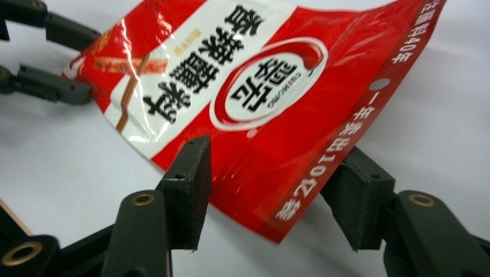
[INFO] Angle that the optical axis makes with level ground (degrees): 60 degrees
